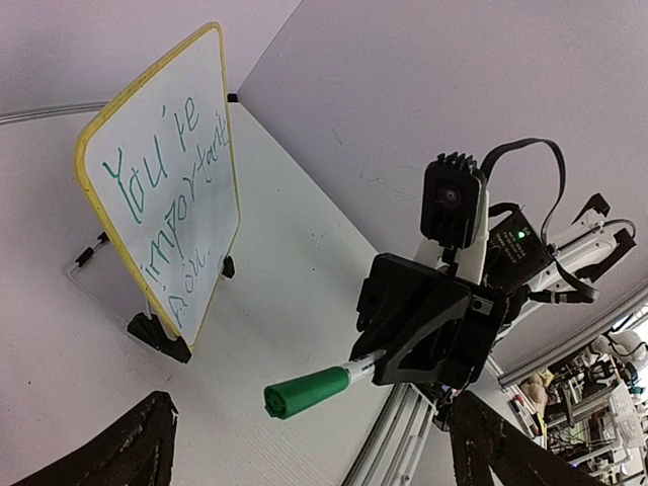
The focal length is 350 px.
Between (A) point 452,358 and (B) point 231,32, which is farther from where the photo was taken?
(B) point 231,32

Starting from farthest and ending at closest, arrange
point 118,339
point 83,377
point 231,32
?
point 231,32, point 118,339, point 83,377

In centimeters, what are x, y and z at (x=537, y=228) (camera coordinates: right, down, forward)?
(48.2, -1.9, 64.4)

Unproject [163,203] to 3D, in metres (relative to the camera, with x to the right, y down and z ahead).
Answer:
(-0.121, -0.027, 0.255)

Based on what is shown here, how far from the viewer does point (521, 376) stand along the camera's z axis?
0.718 m

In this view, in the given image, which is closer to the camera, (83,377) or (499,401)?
(83,377)

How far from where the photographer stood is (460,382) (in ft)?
0.651

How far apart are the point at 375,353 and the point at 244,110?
0.809m

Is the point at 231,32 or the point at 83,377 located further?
the point at 231,32

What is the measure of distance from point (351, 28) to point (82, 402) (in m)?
0.831

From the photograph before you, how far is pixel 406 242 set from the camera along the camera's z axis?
791mm

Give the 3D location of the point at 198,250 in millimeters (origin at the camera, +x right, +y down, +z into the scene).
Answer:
(-125, 15, 355)

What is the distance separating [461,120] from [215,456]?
2.356 ft

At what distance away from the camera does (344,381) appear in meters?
0.132

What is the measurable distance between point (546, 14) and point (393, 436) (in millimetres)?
827

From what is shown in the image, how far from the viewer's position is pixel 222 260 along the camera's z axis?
17.54 inches

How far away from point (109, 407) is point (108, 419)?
13 millimetres

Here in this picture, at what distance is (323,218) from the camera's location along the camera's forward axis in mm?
740

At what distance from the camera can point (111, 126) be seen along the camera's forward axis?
170 mm

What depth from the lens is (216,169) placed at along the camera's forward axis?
362mm

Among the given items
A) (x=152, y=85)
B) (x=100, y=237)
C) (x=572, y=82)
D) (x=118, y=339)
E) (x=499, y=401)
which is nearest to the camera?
(x=152, y=85)

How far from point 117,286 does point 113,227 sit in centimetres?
21.5

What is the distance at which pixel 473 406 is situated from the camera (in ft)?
0.276
